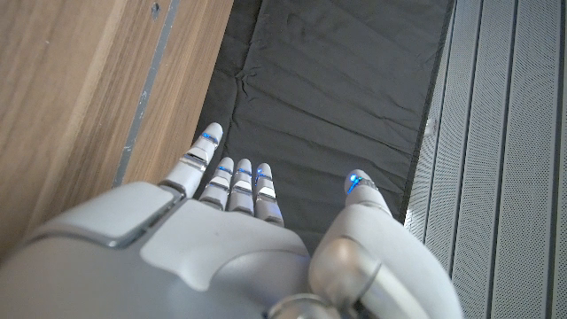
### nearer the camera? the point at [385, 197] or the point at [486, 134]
point at [385, 197]

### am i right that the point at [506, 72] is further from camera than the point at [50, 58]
yes

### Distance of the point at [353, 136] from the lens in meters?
0.751

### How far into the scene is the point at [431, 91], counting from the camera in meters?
0.844

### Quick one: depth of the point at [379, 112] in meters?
0.785

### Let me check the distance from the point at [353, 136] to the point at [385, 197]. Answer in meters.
0.270

